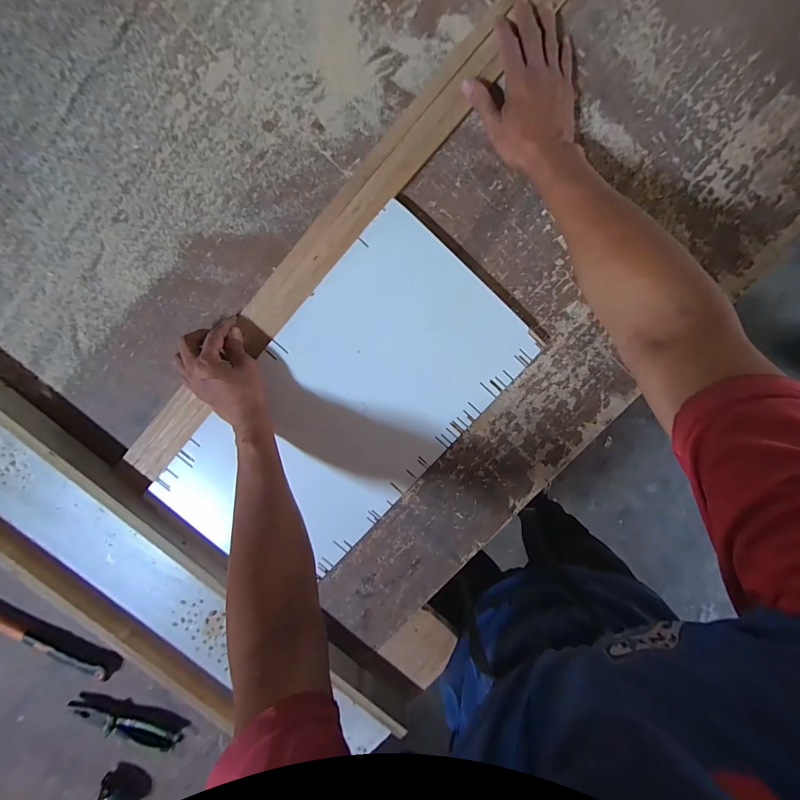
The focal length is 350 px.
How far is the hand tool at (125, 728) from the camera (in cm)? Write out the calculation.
Edge pixels: (67, 705), (180, 742)
True span parallel to the image plane ≈ 18.9 cm
Apparent span = sqrt((180 - 67)^2 + (742 - 705)^2) = 119 px
Depth = focal length * true span / apparent span = 350 * 18.9 / 119 = 55.6 cm
